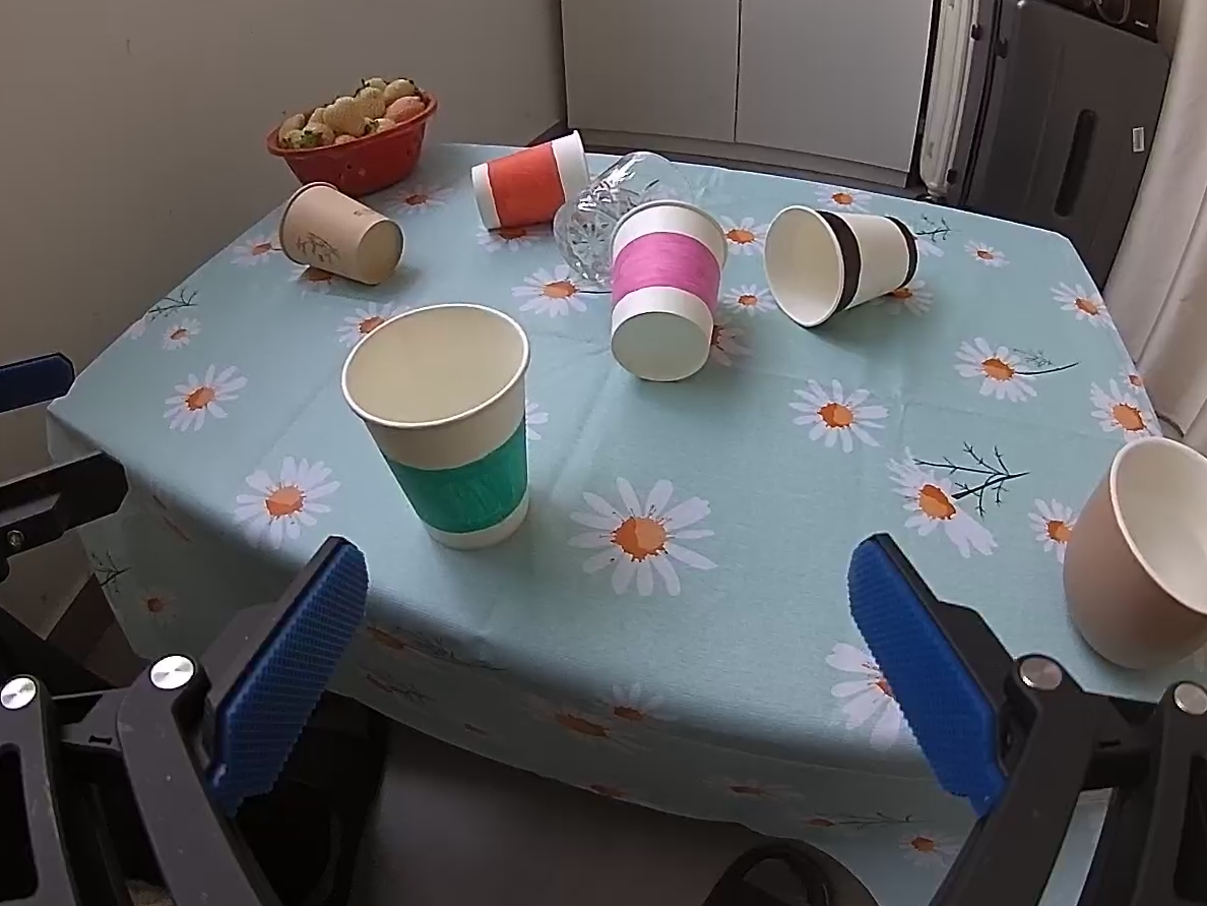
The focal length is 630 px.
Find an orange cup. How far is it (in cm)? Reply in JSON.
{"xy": [526, 179], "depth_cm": 47.2}
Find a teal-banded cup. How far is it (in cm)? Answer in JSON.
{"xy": [448, 424], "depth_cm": 21.3}
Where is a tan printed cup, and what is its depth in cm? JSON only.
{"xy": [339, 232], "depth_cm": 42.5}
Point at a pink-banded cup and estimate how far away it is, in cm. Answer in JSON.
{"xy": [662, 289], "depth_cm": 33.0}
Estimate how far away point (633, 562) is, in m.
0.268
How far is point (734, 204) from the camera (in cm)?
53.2
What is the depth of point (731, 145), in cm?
166.8
